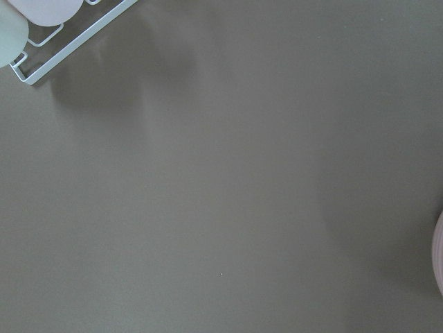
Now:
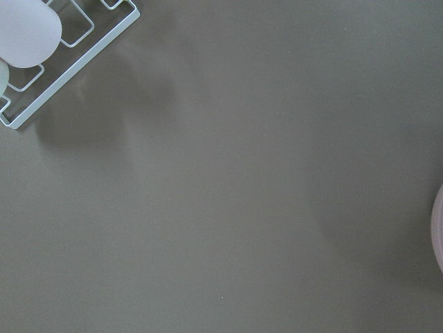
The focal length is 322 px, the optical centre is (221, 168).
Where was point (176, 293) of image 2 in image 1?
[177, 265]
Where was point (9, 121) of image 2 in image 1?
[25, 76]
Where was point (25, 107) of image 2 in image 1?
[42, 63]
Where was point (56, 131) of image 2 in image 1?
[71, 92]
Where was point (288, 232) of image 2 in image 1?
[292, 221]
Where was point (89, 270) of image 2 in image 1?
[96, 233]
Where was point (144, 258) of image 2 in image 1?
[149, 228]
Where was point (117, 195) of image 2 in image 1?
[128, 165]
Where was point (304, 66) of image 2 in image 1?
[332, 55]
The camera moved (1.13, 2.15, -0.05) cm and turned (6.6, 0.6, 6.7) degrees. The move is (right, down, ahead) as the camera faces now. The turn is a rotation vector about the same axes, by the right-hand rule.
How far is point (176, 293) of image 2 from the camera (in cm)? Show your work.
Match in image 1: (177, 265)
Lens distortion: small
Corrected for the turn = (177, 265) rotated by (-6.6, -0.6, -6.7) degrees = (186, 312)
Parallax in y = 312 - 293 = 19 px
Pixels from centre = 312 - 168 = 144 px
Depth = (focal length · move down - pixels from centre · move ahead) / parallax = (322 · 2.15 - 144 · (-0.05)) / 19 = (692.3 - (-7.2)) / 19 = 699.5 / 19 = 36.8 cm
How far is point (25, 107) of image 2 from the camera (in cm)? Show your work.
Match in image 1: (42, 63)
Lens distortion: small
Corrected for the turn = (42, 63) rotated by (-6.6, -0.6, -6.7) degrees = (34, 123)
Parallax in y = 123 - 107 = 16 px
Pixels from centre = 123 - 168 = -45 px
Depth = (focal length · move down - pixels from centre · move ahead) / parallax = (322 · 2.15 - (-45) · (-0.05)) / 16 = (692.3 - 2.25) / 16 = 690.05 / 16 = 43.1 cm
